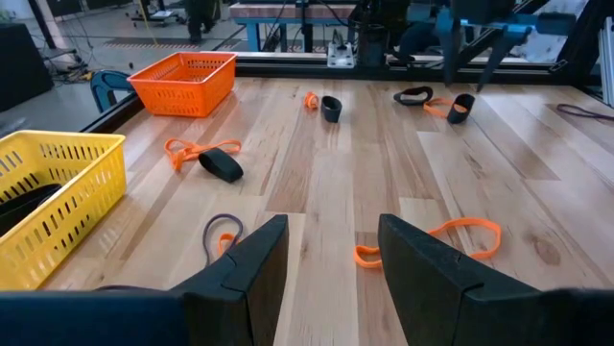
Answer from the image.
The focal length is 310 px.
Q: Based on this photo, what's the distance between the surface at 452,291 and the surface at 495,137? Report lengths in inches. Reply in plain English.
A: The distance of the surface at 452,291 from the surface at 495,137 is about 16.0 in.
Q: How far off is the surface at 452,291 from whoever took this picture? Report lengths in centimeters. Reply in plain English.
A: The z-distance from the camera to the surface at 452,291 is 6.2 cm.
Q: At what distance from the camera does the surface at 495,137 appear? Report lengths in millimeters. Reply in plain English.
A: The distance from the camera to the surface at 495,137 is 400 mm.
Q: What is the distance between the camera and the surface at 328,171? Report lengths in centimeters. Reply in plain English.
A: The distance between the lens and the surface at 328,171 is 34.0 cm.
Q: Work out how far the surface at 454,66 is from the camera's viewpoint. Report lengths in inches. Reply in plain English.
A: The surface at 454,66 has a depth from the camera of 16.3 in.
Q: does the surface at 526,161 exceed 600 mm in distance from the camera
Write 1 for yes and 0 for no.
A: 0
